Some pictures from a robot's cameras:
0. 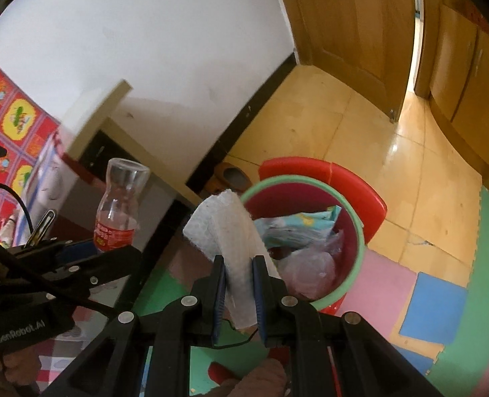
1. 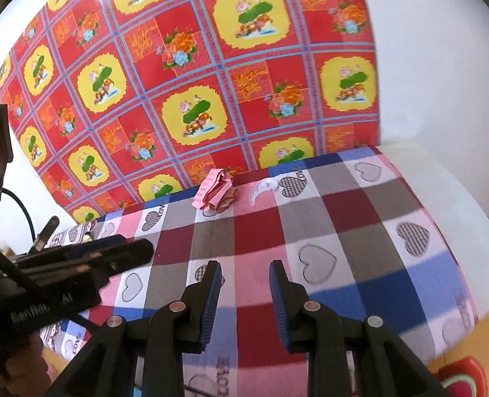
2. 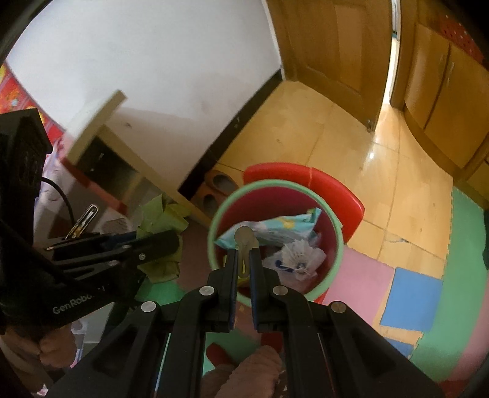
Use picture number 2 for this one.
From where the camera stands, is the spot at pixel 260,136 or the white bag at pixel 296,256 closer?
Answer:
white bag at pixel 296,256
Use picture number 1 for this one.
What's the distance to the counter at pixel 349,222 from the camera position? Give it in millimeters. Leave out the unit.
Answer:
273
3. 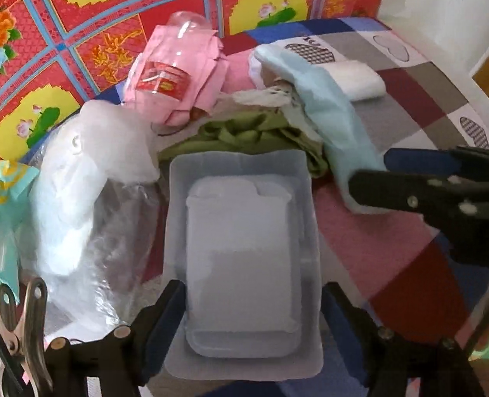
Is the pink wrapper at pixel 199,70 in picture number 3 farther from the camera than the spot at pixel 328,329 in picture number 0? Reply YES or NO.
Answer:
YES
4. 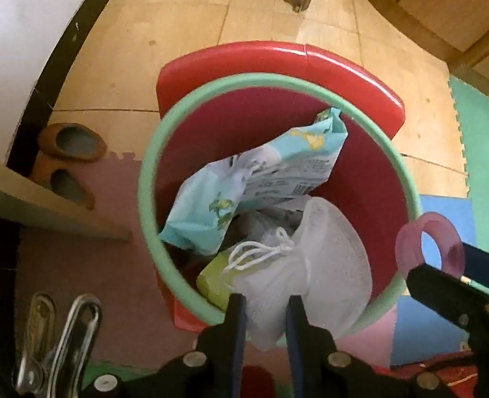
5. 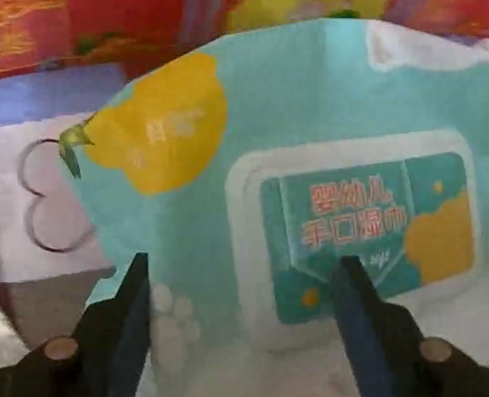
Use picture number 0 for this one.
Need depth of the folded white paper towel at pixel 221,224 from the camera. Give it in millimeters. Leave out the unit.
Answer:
119
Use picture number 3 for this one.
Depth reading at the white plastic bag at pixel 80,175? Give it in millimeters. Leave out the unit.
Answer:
108
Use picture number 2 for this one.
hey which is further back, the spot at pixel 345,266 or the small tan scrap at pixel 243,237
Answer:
spot at pixel 345,266
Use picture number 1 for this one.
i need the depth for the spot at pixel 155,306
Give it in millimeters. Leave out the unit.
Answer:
260
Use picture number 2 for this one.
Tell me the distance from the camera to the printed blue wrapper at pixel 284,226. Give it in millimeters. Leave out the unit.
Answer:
317
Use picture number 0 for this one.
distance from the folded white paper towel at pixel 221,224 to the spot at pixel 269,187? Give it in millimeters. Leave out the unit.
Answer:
278
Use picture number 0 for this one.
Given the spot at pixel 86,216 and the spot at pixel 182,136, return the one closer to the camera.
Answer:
spot at pixel 86,216
